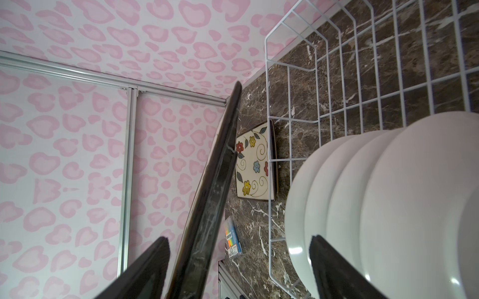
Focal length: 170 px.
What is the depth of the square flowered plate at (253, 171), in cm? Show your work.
True size ≈ 20.7 cm
Edges: (256, 127), (256, 198)
Apparent size = 198 - 127 = 71 px
Distance = focal length * true size / apparent size = 170 * 20.7 / 71 = 49.6 cm
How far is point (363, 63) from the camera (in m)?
0.291
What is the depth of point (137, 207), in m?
0.667
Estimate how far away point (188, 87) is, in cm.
73.0
